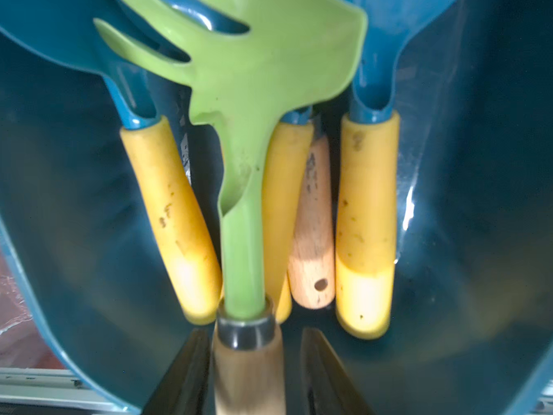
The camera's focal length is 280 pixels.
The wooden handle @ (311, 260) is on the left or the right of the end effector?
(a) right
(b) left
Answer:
a
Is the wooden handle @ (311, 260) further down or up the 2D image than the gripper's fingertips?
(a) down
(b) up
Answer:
b
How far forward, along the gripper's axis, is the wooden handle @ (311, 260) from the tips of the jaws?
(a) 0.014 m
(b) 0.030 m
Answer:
b
